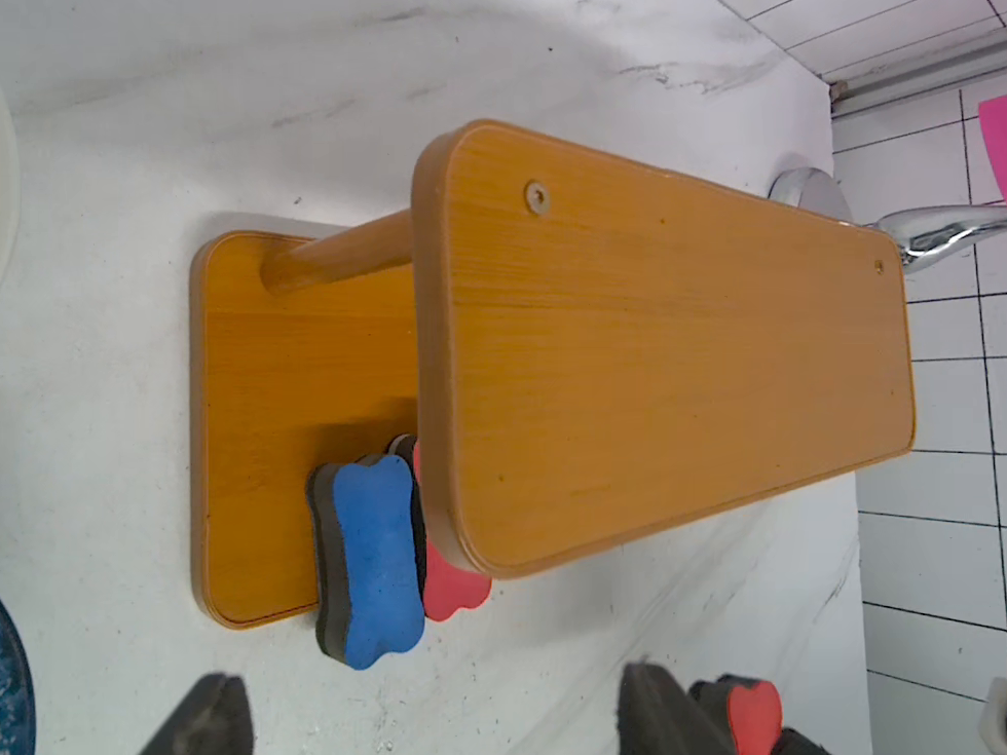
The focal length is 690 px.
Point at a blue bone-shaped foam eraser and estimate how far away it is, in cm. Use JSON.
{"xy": [364, 529], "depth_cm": 26.0}
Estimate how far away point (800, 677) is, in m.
0.55
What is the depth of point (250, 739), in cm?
10.3
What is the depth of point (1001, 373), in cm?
61.9
